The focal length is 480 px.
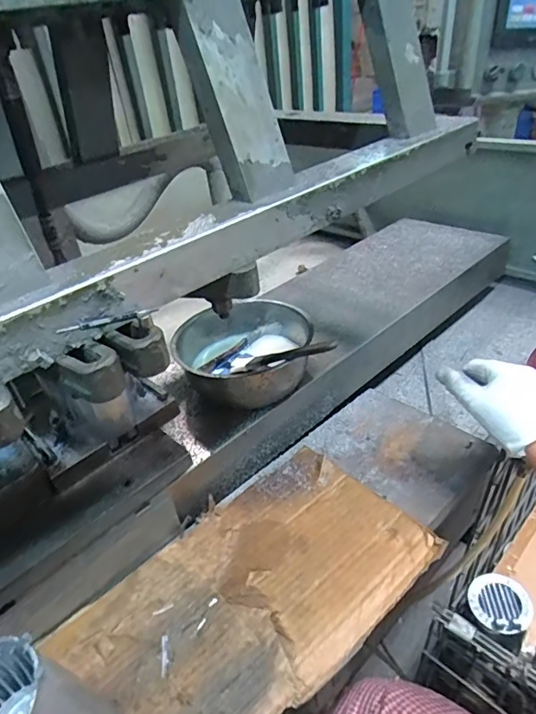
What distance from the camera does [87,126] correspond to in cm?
60.1

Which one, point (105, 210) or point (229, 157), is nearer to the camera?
point (229, 157)

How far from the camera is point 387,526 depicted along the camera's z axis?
0.52m

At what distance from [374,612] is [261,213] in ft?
1.24

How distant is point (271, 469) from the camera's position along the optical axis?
2.045ft

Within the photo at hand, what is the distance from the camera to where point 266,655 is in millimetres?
432

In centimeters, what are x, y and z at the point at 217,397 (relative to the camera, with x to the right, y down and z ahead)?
(-6.5, 5.2, 62.0)

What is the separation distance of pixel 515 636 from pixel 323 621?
41.2 cm

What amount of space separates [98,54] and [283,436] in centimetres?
51.6

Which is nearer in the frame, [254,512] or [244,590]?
[244,590]

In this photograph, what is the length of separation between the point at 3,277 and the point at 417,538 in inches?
17.56

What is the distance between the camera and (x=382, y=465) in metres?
0.60

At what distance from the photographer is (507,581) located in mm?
733

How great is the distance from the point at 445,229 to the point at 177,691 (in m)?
0.94

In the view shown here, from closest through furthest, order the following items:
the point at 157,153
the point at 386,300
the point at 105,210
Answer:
the point at 157,153 → the point at 386,300 → the point at 105,210

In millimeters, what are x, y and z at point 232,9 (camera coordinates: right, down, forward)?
(-29, -280, 387)

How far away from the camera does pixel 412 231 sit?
1.06 m

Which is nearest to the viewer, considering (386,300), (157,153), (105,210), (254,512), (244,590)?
(244,590)

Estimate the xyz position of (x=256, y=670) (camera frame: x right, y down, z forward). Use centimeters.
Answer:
(-1.0, 27.6, 42.4)

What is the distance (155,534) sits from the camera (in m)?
0.54

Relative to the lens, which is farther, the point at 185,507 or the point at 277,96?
the point at 277,96

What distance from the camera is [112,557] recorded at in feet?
1.67

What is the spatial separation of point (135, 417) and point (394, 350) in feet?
1.55
